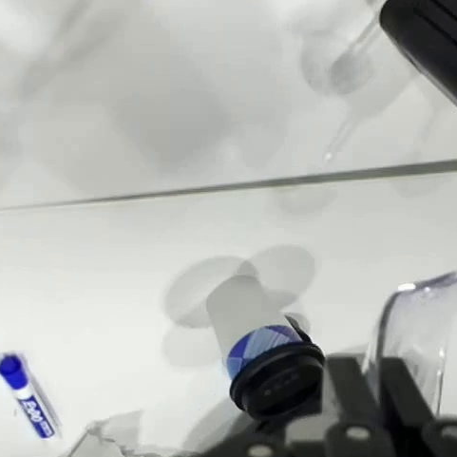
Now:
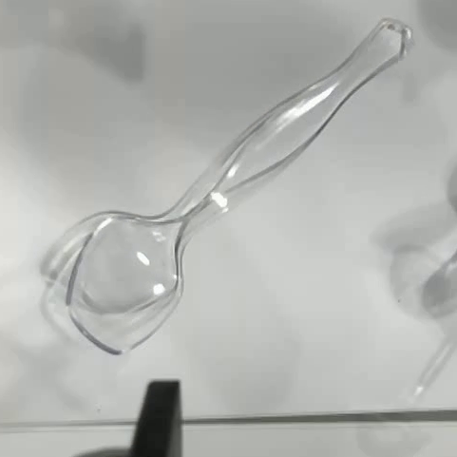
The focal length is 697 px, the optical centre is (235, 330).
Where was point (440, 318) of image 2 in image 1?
[346, 94]
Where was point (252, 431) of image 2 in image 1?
[184, 200]
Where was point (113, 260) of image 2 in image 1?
[49, 64]
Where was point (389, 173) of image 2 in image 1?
out of view
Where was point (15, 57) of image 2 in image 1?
out of view
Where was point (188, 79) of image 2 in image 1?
out of view
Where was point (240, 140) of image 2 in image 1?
out of view
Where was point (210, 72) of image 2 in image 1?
out of view
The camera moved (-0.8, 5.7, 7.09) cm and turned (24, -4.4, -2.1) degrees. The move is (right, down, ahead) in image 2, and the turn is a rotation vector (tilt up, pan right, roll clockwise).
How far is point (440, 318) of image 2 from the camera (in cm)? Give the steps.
Match in image 1: (346, 94)
Lens distortion: small
With the camera's turn undone = (346, 94) rotated by (-24, 4.4, 2.1) degrees = (399, 398)
Shift in y = 398 - 318 = 80 px
Pixels from centre = 398 - 330 = 68 px
Depth = (focal length · move down - pixels from centre · move ahead) / shift = (697 · 5.7 - 68 · 7.09) / 80 = (3972.9 - 482.12) / 80 = 3490.78 / 80 = 43.6 cm
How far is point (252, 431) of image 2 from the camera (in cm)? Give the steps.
Match in image 1: (184, 200)
Lens distortion: small
With the camera's turn undone = (184, 200) rotated by (-24, 4.4, 2.1) degrees = (238, 496)
Shift in y = 496 - 431 = 65 px
Pixels from centre = 496 - 330 = 166 px
Depth = (focal length · move down - pixels from centre · move ahead) / shift = (697 · 5.7 - 166 · 7.09) / 65 = (3972.9 - 1176.94) / 65 = 2795.96 / 65 = 43.0 cm
